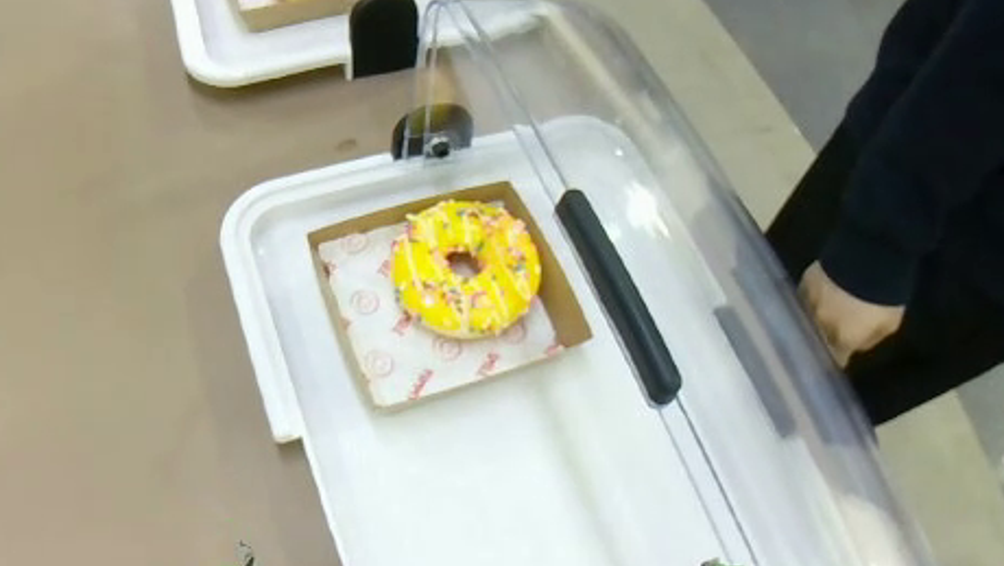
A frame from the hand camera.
check: width of the yellow donut at 463,304 < 200 mm?
A. Yes
B. No
A
Can you tell how far the yellow donut at 463,304 is from the camera?
A. 480 mm
B. 303 mm
A
